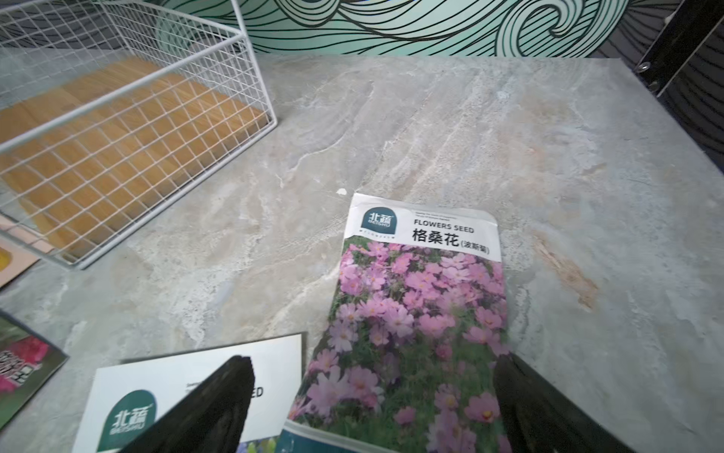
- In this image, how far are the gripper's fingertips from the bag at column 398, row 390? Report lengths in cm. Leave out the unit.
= 4.9
